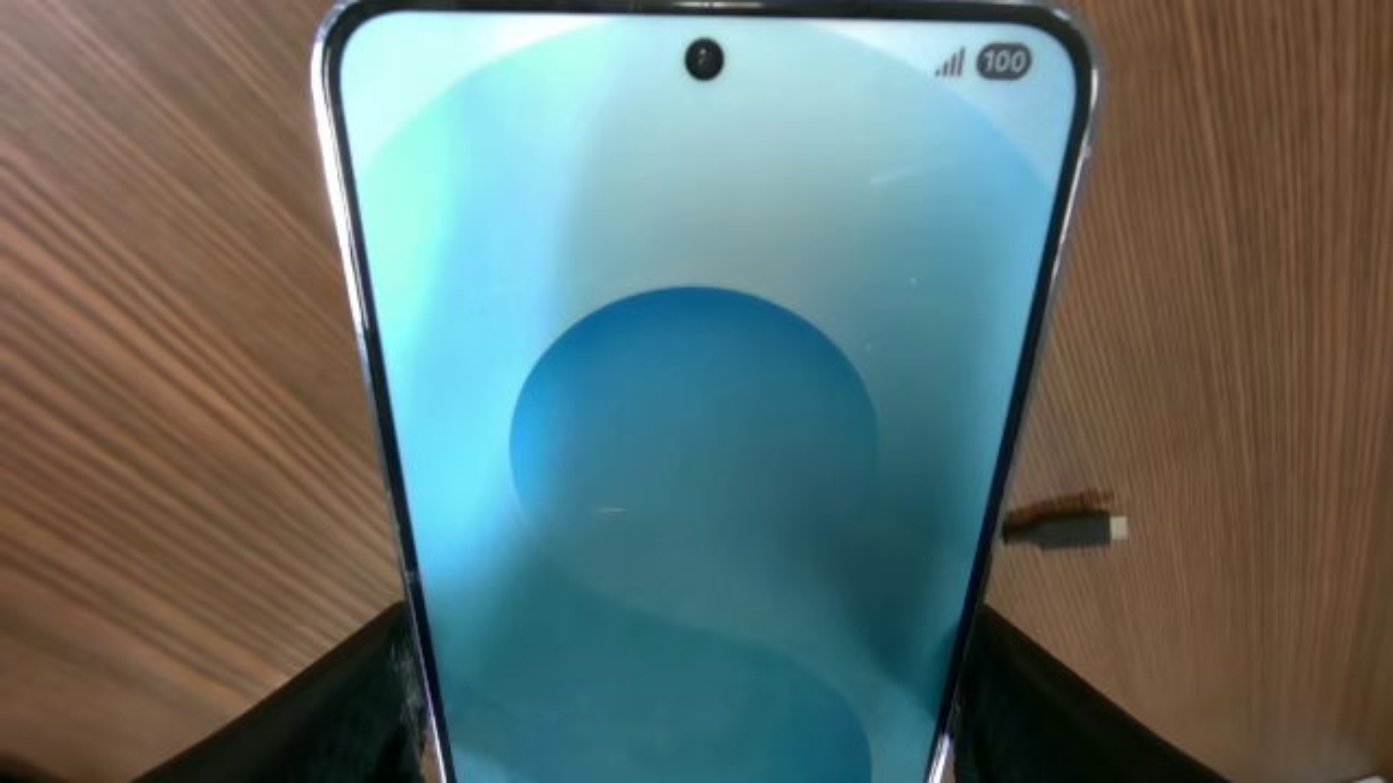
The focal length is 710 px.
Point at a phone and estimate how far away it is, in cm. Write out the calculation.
Location: (704, 207)
Endpoints: (371, 391), (1026, 391)
Span in the image = 1026 − 371 = 655 px
Real span ≈ 6.9 cm
Depth = focal length × real span / span in the image = 710 × 6.9 / 655 = 7.5 cm
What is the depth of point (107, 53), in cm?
13.4
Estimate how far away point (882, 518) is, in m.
0.08
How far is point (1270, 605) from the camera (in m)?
0.29
